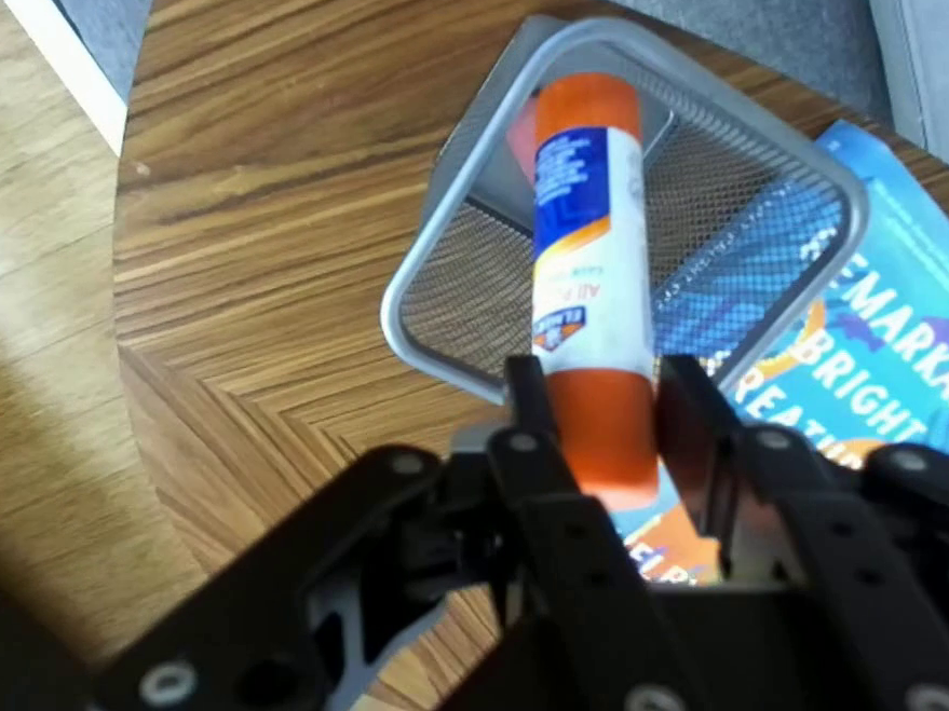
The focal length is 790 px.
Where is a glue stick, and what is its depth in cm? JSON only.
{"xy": [590, 302], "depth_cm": 17.6}
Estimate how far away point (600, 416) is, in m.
0.165
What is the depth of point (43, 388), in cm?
139.1
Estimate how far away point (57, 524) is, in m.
1.523
